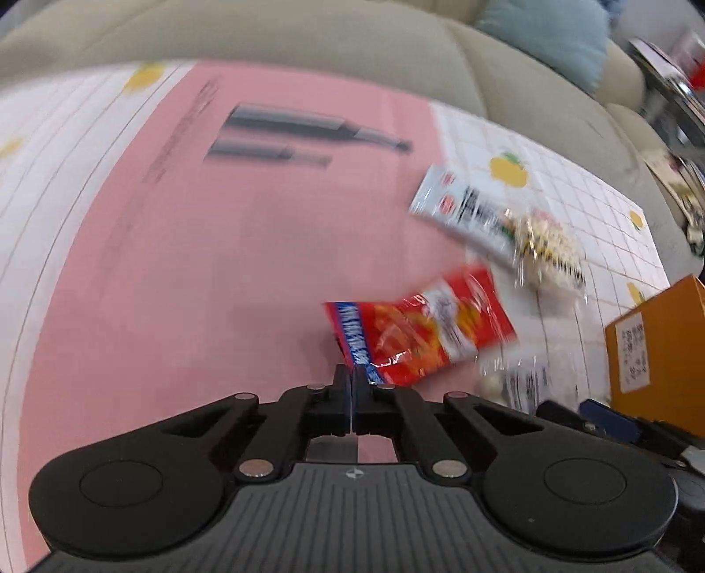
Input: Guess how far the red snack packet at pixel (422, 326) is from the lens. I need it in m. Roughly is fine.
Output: 0.18 m
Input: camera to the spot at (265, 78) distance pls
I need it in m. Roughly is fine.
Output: 0.29 m
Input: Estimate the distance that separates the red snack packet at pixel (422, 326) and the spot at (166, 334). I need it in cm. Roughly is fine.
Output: 15 cm
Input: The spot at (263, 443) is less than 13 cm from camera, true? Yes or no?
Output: Yes
